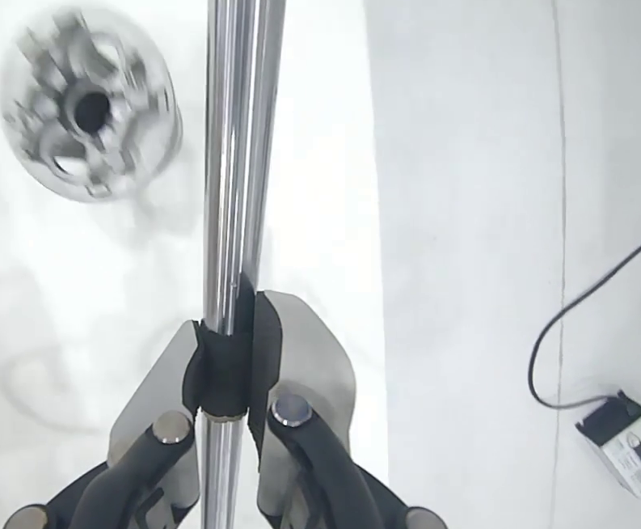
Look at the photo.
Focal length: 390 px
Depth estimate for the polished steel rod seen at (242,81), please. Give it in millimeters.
83 mm

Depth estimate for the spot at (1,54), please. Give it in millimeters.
150 mm

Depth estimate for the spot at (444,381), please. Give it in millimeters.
839 mm

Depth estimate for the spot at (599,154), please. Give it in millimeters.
784 mm

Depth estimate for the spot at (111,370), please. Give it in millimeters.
197 mm

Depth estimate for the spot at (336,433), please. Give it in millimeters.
82 mm

